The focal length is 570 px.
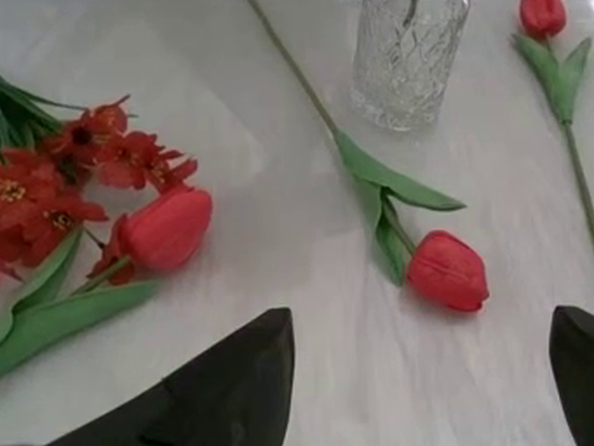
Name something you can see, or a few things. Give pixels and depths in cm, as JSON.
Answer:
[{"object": "green stem", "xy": [378, 197], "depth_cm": 31.5}]

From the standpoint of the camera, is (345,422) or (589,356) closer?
(589,356)

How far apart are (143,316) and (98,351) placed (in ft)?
0.083

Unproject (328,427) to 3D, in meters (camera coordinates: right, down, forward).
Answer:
(0.015, 0.093, 0.253)

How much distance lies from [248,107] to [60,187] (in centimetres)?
14.4

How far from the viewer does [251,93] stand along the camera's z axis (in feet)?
1.272

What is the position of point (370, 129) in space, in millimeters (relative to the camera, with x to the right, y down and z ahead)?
(49, -62, 372)

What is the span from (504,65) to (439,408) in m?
0.282

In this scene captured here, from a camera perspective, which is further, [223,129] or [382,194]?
[223,129]

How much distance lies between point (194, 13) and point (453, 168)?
0.230m

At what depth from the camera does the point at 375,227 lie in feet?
1.025

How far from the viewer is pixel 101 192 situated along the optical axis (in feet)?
1.034

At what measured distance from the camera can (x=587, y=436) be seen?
0.085m

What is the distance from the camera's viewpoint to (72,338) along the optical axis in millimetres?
275

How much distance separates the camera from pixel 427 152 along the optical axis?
361mm

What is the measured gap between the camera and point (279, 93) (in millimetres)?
388

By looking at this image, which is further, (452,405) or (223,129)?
(223,129)

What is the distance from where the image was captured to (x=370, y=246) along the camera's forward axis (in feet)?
1.032
